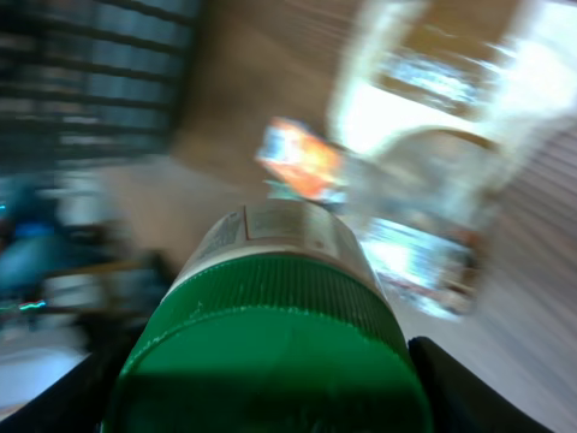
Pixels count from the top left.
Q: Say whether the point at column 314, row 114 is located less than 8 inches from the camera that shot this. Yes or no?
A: no
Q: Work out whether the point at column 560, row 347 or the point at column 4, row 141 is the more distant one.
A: The point at column 4, row 141 is further.
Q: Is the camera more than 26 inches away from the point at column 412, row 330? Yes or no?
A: no
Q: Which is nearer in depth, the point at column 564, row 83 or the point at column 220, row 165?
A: The closer one is the point at column 564, row 83.
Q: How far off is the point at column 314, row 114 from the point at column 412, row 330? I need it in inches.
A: Estimated: 8.5 inches.
